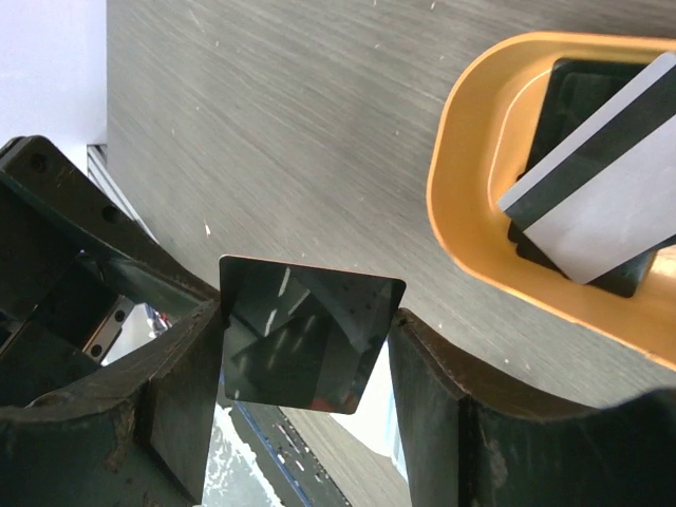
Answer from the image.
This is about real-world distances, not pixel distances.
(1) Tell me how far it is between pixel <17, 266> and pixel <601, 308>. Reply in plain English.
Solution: The straight-line distance between pixel <17, 266> and pixel <601, 308> is 9.3 in.
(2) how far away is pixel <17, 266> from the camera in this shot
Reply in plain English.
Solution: Pixel <17, 266> is at a depth of 6.8 in.
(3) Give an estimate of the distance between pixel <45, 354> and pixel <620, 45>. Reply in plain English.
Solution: From pixel <45, 354> to pixel <620, 45> it is 9.6 in.
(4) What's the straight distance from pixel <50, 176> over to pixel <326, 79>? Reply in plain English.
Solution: The 3D distance between pixel <50, 176> and pixel <326, 79> comes to 7.9 in.
